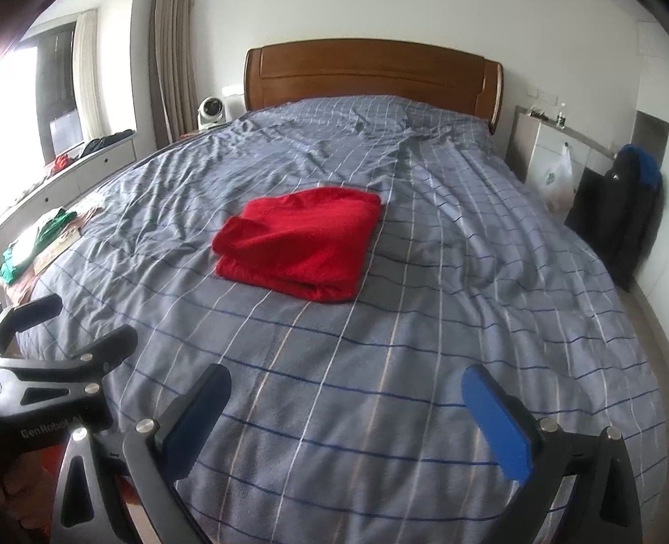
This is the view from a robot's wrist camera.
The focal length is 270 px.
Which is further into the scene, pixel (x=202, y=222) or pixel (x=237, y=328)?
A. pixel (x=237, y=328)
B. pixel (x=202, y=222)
B

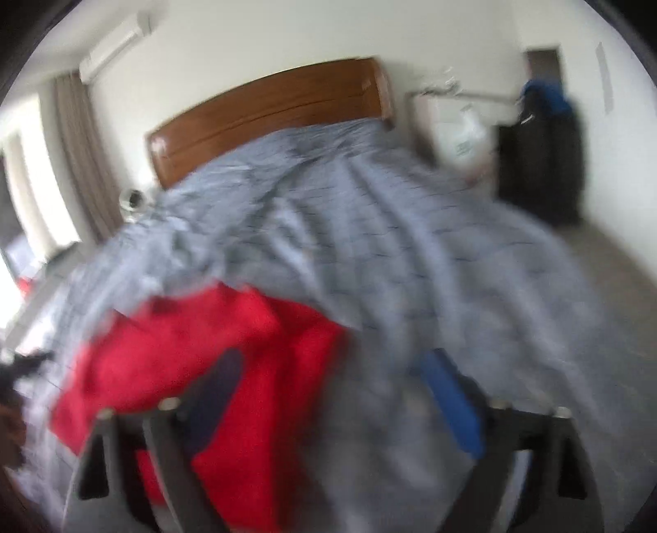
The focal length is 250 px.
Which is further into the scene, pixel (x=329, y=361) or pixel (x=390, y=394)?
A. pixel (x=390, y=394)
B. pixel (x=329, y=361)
B

